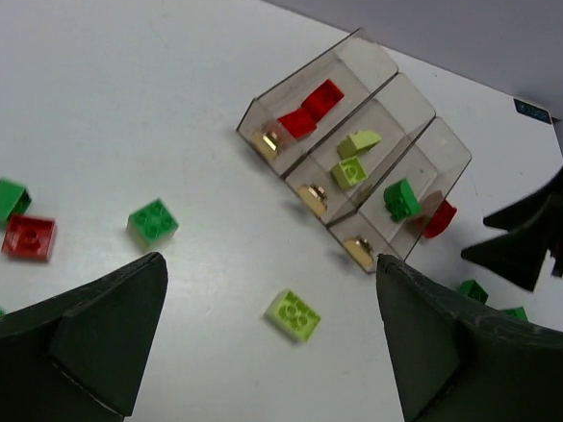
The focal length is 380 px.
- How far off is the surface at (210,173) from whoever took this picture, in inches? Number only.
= 16.3
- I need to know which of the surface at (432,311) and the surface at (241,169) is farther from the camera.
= surface at (241,169)
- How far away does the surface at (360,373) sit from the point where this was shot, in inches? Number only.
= 16.2
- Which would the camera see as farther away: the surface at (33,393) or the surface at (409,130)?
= surface at (409,130)
